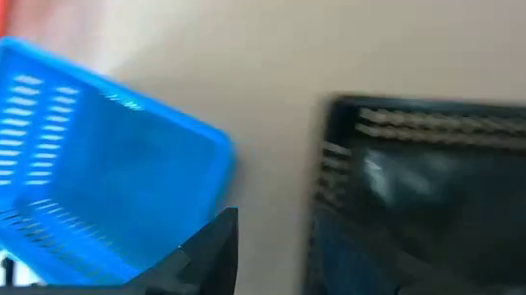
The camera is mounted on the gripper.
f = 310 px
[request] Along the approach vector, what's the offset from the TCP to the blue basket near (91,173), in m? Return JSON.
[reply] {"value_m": 0.126}
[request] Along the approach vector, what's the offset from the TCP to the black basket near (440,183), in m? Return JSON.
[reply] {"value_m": 0.077}
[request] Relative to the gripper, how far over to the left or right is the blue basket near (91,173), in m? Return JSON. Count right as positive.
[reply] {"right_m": -0.131}
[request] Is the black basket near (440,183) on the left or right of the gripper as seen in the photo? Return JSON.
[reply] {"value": "right"}
